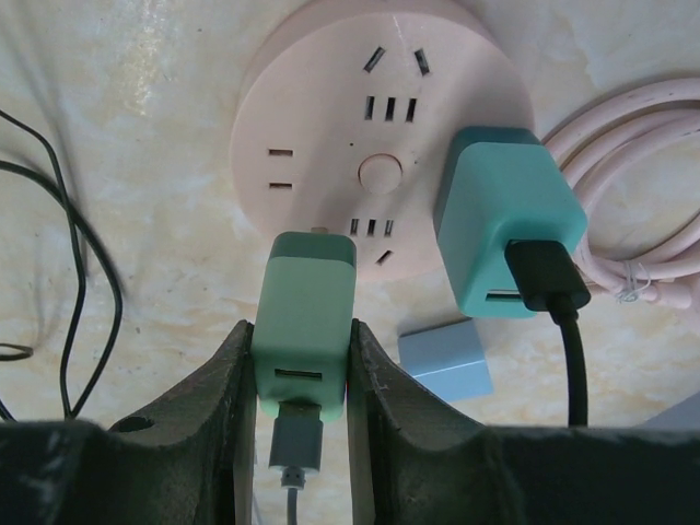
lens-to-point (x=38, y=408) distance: 300 millimetres
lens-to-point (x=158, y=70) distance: 159 millimetres
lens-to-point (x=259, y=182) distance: 159 millimetres
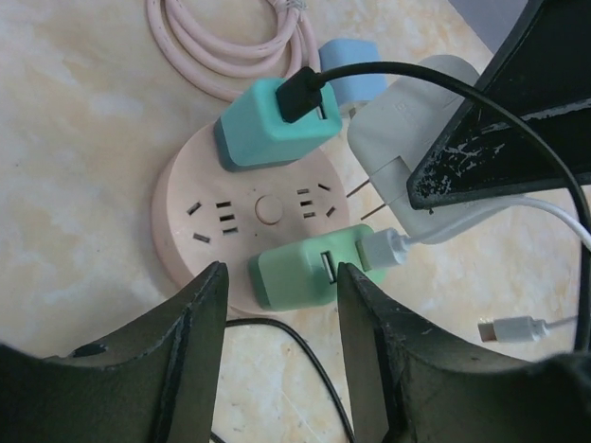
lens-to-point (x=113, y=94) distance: 201 millimetres
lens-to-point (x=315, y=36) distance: 284 millimetres
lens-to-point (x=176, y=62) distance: 221 millimetres
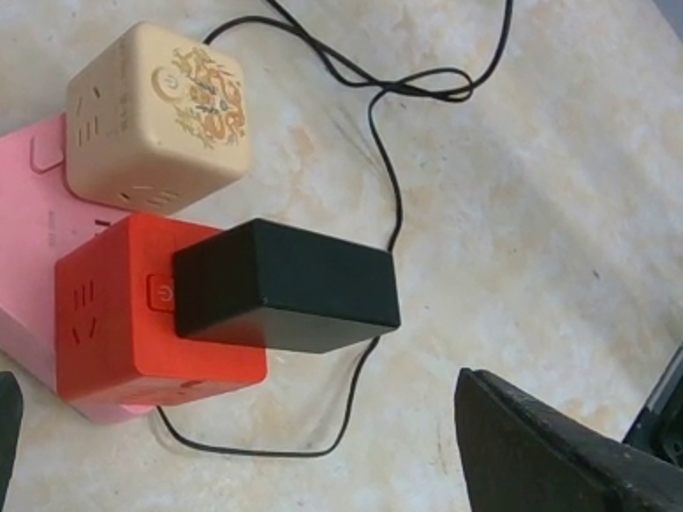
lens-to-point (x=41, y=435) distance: 308 millimetres
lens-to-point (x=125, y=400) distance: 282 millimetres
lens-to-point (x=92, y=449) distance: 318 millimetres
